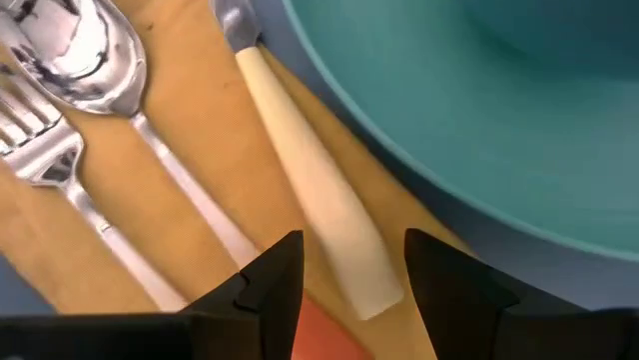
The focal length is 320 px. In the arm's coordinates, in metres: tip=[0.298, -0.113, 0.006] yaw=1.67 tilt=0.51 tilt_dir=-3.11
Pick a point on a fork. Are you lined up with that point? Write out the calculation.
Fork: at (45, 161)
Where the gripper would land: (352, 240)
Error right in the image: about -0.110 m
Error up in the image: about 0.027 m
Image right, in the arm's axes = (cos(yaw), sin(yaw)) = (cos(1.67), sin(1.67)) = (-0.099, 0.995)
Image up, in the arm's axes = (-sin(yaw), cos(yaw)) = (-0.995, -0.099)
Move = error right * image right + error up * image up = -0.110 * (-0.099, 0.995) + 0.027 * (-0.995, -0.099) = (-0.016, -0.112) m
Target = tip + move = (0.298, -0.113) + (-0.016, -0.112) = (0.282, -0.225) m
Distance to move = sqrt((-0.016)^2 + (-0.112)^2) = 0.113 m
Lined up (within 0.02 m)? 0.113 >= 0.02, so no
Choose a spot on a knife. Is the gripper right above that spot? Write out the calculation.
Knife: at (315, 225)
Where the gripper would land: (352, 240)
Error right in the image: about -0.013 m
Error up in the image: about 0.004 m
Image right, in the arm's axes = (cos(yaw), sin(yaw)) = (cos(1.67), sin(1.67)) = (-0.099, 0.995)
Image up, in the arm's axes = (-sin(yaw), cos(yaw)) = (-0.995, -0.099)
Move = error right * image right + error up * image up = -0.013 * (-0.099, 0.995) + 0.004 * (-0.995, -0.099) = (-0.003, -0.013) m
Target = tip + move = (0.298, -0.113) + (-0.003, -0.013) = (0.295, -0.126) m
Distance to move = sqrt((-0.003)^2 + (-0.013)^2) = 0.013 m
Lined up (within 0.02 m)? 0.013 < 0.02, so yes
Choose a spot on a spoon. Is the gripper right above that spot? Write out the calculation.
Spoon: at (81, 60)
Where the gripper would land: (352, 240)
Error right in the image: about -0.098 m
Error up in the image: about 0.064 m
Image right, in the arm's axes = (cos(yaw), sin(yaw)) = (cos(1.67), sin(1.67)) = (-0.099, 0.995)
Image up, in the arm's axes = (-sin(yaw), cos(yaw)) = (-0.995, -0.099)
Move = error right * image right + error up * image up = -0.098 * (-0.099, 0.995) + 0.064 * (-0.995, -0.099) = (-0.054, -0.104) m
Target = tip + move = (0.298, -0.113) + (-0.054, -0.104) = (0.244, -0.217) m
Distance to move = sqrt((-0.054)^2 + (-0.104)^2) = 0.117 m
Lined up (within 0.02 m)? 0.117 >= 0.02, so no
